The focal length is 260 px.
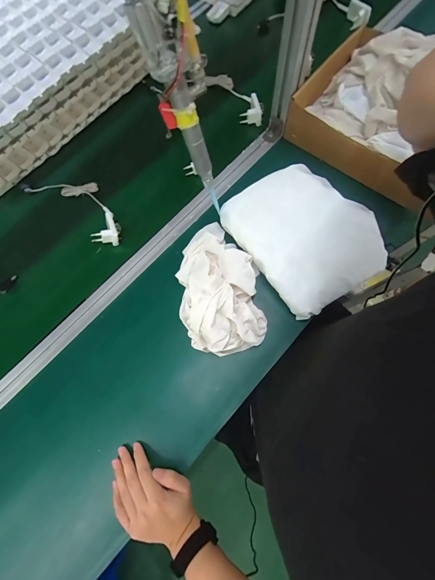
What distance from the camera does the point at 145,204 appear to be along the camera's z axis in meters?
0.62

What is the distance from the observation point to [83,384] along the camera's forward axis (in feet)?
1.85

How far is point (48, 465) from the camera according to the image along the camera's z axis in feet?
1.48

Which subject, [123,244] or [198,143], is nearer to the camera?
[198,143]

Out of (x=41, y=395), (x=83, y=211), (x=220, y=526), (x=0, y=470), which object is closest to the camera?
(x=0, y=470)

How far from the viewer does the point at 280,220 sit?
48.8cm

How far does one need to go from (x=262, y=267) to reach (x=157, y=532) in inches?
17.07

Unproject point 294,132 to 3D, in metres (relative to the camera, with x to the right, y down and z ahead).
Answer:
(0.161, -0.326, 0.552)

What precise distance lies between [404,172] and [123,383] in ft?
2.07

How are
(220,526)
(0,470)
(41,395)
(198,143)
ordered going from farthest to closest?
(220,526) → (41,395) → (0,470) → (198,143)

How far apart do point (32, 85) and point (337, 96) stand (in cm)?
62.6

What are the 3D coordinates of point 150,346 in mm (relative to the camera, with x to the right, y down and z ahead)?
(-168, 141, 662)

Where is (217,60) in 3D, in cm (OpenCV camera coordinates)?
(-0.1, -72.1, 84.1)

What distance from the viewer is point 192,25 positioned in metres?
0.27

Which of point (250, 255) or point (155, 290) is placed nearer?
point (250, 255)

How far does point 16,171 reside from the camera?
23.41 inches

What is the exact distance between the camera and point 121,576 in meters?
0.91

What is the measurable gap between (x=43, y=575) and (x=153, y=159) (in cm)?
73.0

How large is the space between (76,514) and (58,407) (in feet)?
0.59

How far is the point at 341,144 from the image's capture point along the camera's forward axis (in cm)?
49.5

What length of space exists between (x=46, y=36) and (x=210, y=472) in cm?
118.2

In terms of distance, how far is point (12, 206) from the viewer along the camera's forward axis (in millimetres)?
585

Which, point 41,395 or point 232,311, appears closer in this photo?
point 232,311
